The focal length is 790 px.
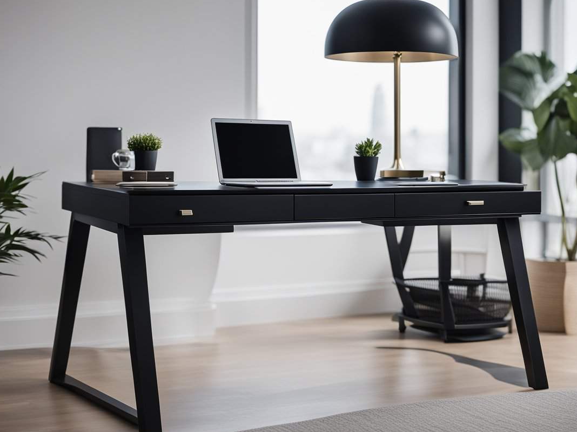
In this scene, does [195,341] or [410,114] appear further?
[410,114]

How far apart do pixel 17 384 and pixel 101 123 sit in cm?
134

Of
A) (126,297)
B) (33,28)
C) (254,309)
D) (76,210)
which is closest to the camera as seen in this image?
(126,297)

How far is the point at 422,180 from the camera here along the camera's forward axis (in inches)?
129

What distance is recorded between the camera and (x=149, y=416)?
2.45 meters

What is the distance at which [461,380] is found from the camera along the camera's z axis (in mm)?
3118

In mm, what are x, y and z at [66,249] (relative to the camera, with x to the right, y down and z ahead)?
(-1036, 156, 3659)

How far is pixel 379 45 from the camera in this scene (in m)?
3.00

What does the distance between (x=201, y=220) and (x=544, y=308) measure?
242 cm

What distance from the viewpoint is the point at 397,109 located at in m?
3.47

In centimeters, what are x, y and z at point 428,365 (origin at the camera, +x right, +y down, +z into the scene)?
(60, 64, 338)

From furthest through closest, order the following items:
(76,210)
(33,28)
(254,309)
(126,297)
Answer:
(254,309), (33,28), (76,210), (126,297)

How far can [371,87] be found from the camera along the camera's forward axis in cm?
476

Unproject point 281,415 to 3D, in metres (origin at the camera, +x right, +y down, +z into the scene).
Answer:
(-0.02, 0.67, 2.66)

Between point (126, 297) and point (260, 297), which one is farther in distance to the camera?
point (260, 297)

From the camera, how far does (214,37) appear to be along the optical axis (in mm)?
4029

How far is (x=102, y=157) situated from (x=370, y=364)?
1464 mm

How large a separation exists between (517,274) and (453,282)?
786mm

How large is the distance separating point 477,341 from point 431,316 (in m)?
0.27

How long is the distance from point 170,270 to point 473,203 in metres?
1.62

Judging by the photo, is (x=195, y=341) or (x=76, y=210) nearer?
(x=76, y=210)

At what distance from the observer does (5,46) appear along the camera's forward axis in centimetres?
357

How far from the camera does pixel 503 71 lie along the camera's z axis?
14.8 feet
